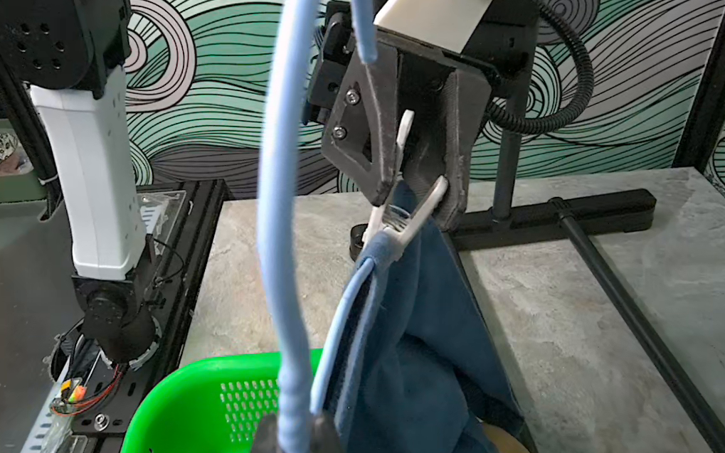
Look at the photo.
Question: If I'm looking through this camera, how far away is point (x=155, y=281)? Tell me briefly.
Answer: Roughly 62.7cm from the viewpoint.

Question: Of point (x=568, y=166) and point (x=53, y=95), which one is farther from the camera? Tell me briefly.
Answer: Point (x=568, y=166), by depth.

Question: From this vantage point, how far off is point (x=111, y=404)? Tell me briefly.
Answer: It's 51.3cm away.

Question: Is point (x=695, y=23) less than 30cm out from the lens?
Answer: No.

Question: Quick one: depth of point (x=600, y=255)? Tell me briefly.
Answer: Estimated at 64.0cm.

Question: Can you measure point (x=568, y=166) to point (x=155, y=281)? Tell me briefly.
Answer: I'd say 65.3cm.

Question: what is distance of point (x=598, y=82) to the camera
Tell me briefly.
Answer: Around 73.1cm.

